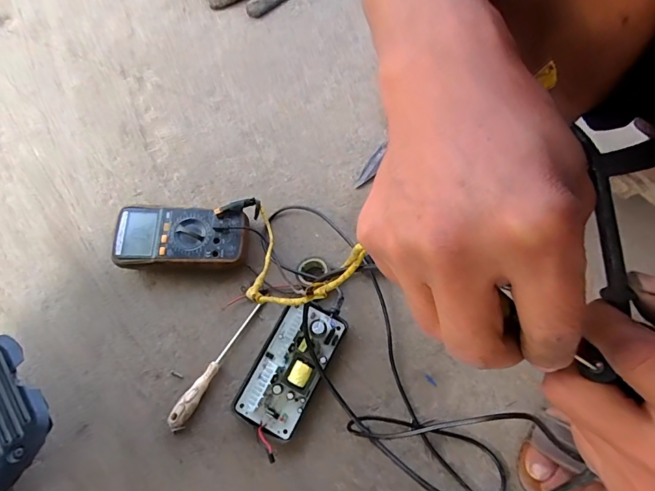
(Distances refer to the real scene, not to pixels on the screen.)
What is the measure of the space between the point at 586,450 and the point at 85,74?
2.757 feet

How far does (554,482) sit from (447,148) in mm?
466

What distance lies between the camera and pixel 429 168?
0.167m

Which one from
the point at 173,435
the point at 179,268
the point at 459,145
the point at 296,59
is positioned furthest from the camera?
the point at 296,59

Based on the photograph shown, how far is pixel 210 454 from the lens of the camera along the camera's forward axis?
0.512 metres

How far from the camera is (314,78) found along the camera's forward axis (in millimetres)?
688

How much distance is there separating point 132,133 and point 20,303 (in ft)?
1.028

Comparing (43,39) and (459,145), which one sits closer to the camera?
(459,145)

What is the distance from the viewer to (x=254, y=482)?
0.497m

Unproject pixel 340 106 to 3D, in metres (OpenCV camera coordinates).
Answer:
(0.021, -0.221, 0.667)

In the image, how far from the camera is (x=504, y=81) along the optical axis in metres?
0.168

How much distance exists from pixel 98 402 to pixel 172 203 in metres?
0.299

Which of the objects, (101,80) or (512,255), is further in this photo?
(101,80)

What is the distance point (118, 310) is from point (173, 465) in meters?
0.225

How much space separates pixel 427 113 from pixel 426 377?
0.432 metres

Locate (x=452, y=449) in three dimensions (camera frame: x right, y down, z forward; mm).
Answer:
(151, 248, 506)

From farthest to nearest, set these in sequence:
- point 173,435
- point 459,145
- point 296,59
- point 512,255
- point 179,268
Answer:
point 296,59, point 179,268, point 173,435, point 459,145, point 512,255

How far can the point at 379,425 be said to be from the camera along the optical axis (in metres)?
0.519

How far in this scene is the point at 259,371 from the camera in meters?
0.533

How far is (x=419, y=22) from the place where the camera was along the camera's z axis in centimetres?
20.1

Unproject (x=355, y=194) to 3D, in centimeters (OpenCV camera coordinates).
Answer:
(4.2, -7.7, 62.9)

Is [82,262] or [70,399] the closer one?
[70,399]

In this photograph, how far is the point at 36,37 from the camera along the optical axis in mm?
732
